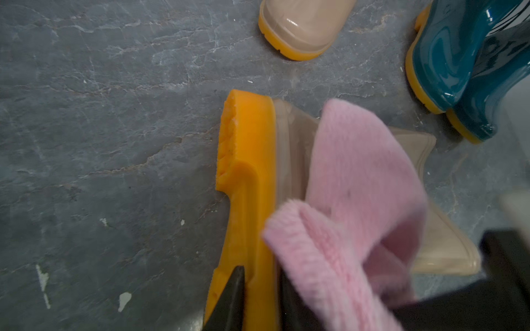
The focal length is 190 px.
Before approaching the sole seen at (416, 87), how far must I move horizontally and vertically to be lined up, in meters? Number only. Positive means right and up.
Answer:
(+0.238, +0.062)
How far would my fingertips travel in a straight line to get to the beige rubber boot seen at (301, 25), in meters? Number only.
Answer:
0.210
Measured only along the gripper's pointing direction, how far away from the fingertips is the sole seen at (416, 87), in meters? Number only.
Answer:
0.245
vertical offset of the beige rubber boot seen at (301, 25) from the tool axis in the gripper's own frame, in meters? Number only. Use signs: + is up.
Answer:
+0.123
